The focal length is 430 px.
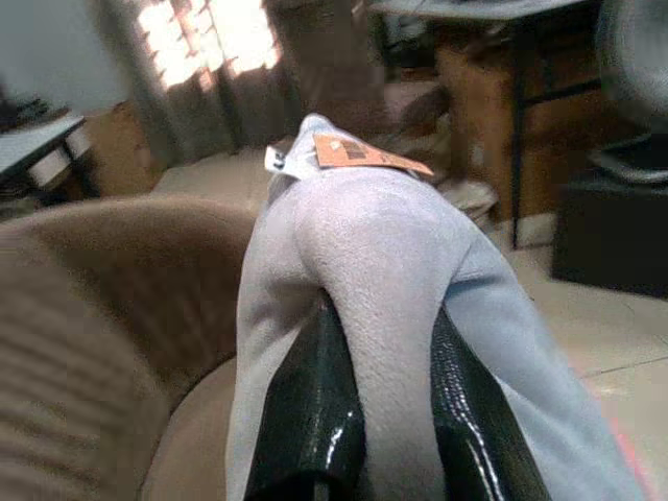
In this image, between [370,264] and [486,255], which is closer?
[370,264]

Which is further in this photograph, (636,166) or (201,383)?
(636,166)

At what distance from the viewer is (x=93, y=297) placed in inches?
22.44

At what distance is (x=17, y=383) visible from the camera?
1.544ft

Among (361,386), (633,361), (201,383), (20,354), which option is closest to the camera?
(361,386)

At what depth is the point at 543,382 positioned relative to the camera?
4.10 inches

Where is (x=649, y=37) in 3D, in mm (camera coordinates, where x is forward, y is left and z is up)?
(854, -627, 433)

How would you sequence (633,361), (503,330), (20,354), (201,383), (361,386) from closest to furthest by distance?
(361,386), (503,330), (20,354), (201,383), (633,361)

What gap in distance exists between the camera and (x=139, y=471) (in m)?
0.556

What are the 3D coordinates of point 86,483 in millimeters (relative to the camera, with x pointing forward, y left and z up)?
(492, 293, -269)

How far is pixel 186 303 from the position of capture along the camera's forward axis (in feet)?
2.087

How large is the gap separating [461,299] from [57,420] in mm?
562

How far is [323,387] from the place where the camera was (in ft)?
0.195

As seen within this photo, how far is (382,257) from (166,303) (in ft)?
2.011

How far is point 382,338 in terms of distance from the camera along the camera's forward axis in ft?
0.209

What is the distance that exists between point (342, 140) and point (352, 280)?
121mm

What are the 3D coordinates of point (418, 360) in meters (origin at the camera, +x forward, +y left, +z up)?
(0.063, -0.012, -0.016)

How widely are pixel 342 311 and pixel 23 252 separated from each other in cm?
60.6

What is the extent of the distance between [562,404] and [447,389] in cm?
6.1

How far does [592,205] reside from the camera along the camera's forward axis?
0.967 meters

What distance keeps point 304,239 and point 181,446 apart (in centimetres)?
57.4

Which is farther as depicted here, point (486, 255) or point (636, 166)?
point (636, 166)

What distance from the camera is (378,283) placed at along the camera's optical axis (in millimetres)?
69
